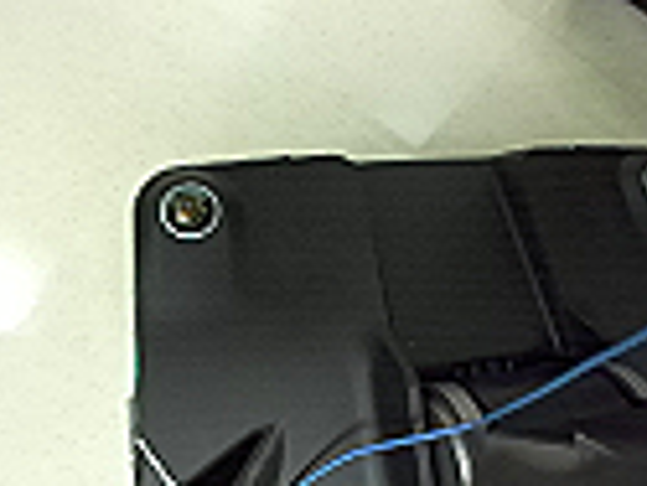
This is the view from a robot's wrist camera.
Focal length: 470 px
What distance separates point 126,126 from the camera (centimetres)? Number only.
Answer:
75
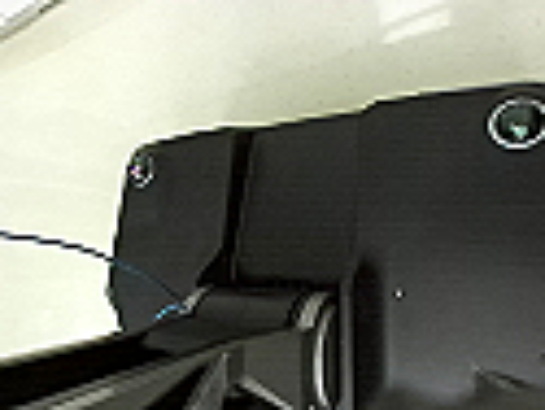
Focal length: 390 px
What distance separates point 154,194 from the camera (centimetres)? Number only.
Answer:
64
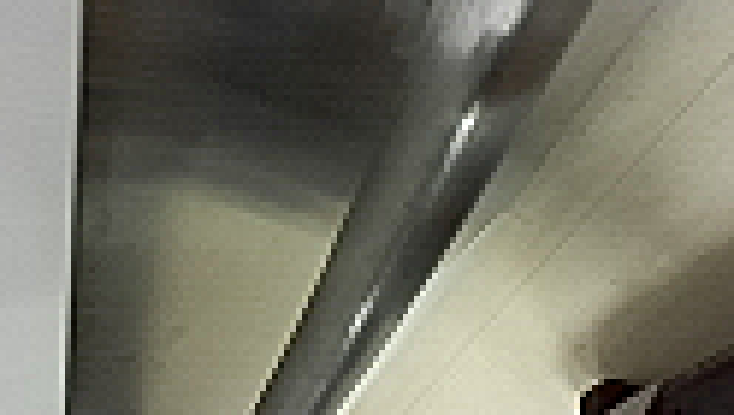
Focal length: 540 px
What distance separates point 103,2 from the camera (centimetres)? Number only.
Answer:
11
